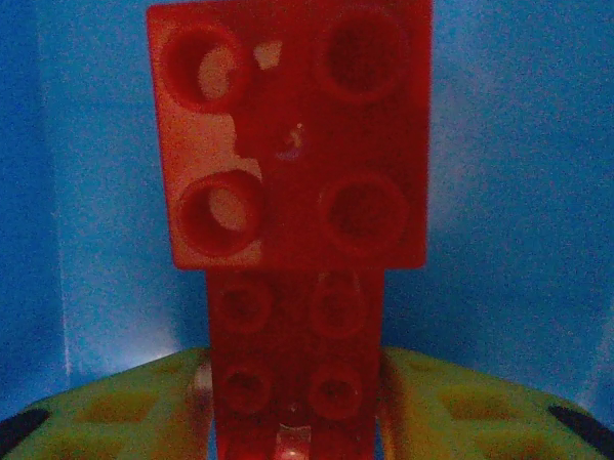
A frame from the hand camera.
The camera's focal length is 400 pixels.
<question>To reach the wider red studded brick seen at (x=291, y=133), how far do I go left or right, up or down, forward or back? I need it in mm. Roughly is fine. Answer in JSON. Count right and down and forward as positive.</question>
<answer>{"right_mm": -1, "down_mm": -61, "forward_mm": -24}</answer>
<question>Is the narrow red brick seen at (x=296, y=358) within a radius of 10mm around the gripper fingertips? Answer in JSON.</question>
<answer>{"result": false}</answer>
